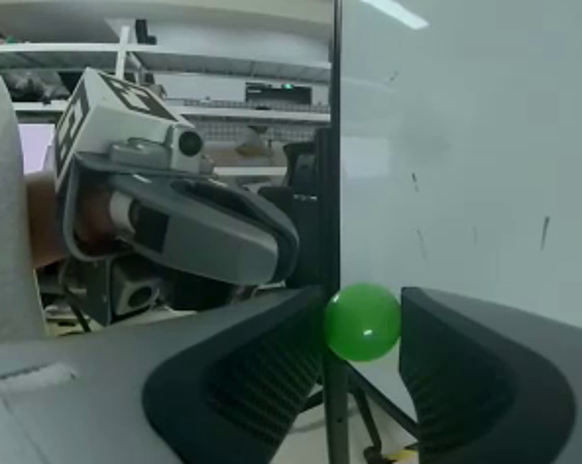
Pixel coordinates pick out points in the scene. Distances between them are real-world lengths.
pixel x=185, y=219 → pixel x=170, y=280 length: 6.6 centimetres.
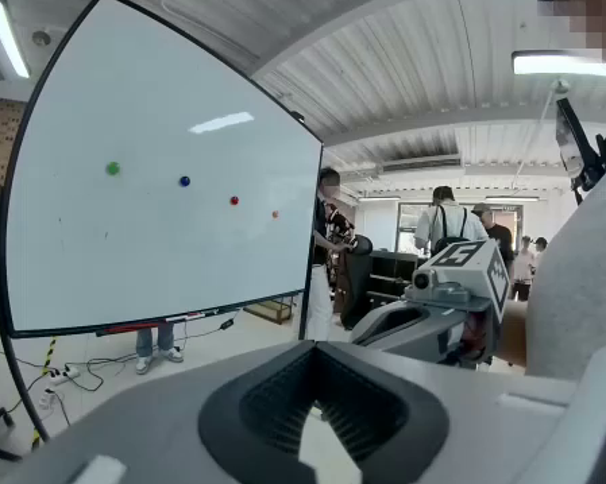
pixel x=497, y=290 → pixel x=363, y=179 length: 460.5 centimetres.
